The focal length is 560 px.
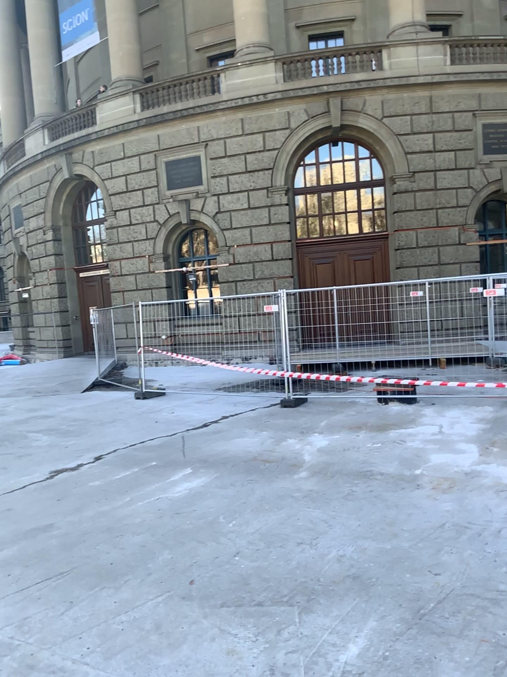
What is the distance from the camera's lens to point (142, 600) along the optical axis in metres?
3.11

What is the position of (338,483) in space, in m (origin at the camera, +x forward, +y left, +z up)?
(5.00, -0.76, -1.36)

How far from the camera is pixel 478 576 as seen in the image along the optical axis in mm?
3209

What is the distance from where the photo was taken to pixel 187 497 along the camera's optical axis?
4855 mm

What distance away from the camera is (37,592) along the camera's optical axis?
327 cm

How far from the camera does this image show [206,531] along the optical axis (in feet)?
13.4

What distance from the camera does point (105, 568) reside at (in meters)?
3.53

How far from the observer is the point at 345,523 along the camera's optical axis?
13.4ft

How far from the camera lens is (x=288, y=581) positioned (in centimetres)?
325

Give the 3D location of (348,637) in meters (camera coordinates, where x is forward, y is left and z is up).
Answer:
(2.68, -0.46, -1.47)

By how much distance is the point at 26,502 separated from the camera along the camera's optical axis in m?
4.93

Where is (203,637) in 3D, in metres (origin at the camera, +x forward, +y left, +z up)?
(2.73, 0.24, -1.49)

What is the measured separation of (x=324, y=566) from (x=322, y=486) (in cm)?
154

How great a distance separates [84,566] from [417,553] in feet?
6.97
